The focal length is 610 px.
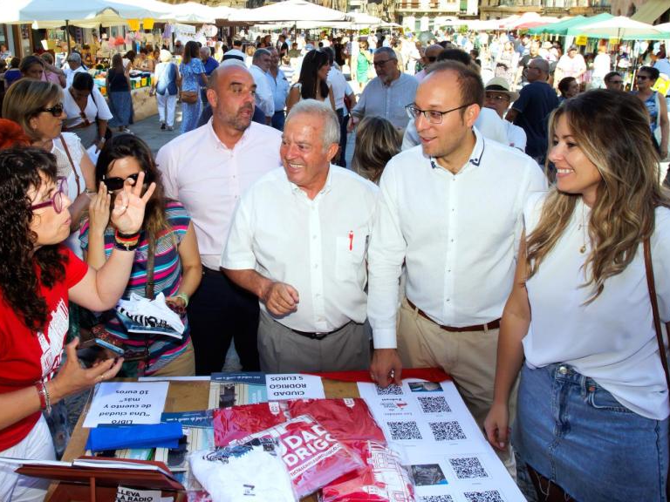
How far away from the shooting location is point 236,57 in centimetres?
988

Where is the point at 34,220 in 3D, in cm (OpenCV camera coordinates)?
(-91, -9, 181)

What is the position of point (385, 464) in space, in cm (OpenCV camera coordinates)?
(14, 61, 175)

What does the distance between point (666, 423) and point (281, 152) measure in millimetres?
1747

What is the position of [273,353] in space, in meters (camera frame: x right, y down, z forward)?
(-0.30, 0.49, 2.92)

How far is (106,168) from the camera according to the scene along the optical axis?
2694 mm

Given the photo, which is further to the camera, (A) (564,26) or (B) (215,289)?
(A) (564,26)

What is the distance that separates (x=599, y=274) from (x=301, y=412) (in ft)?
3.30

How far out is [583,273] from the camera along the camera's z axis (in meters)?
1.93

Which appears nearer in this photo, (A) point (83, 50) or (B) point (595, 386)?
(B) point (595, 386)

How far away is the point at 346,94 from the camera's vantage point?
9646mm

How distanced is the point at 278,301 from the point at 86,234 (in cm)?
99

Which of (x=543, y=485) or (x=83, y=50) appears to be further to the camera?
(x=83, y=50)

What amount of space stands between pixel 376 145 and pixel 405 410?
2.21m

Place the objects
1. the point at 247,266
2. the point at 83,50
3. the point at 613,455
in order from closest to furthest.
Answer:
1. the point at 613,455
2. the point at 247,266
3. the point at 83,50

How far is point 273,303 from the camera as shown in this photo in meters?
2.50

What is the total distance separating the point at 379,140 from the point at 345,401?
7.39 ft

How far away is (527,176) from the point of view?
2602 millimetres

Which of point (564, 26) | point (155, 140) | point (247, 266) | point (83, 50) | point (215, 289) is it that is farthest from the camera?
point (564, 26)

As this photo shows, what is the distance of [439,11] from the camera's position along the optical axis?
78.5m

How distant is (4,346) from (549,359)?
1.67m

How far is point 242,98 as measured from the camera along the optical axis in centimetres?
348

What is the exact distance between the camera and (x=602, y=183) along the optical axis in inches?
75.7
